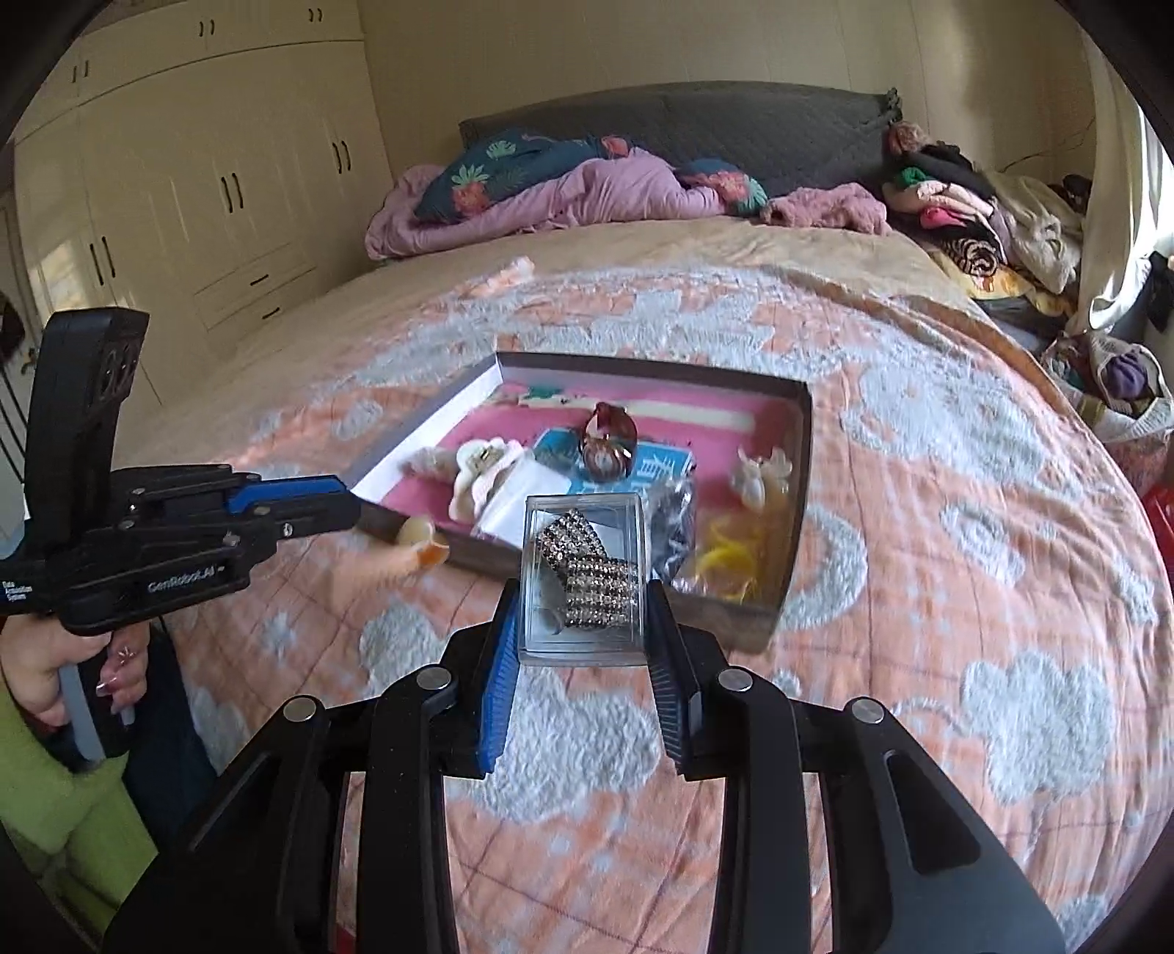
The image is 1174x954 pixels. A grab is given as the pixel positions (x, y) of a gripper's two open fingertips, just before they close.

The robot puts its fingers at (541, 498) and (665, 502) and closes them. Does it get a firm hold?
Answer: No

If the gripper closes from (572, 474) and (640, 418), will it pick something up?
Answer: Yes

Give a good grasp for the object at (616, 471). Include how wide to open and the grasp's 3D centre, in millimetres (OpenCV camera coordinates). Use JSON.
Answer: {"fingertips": [[575, 443], [650, 439]], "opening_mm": 58, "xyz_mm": [22, -31, 343]}

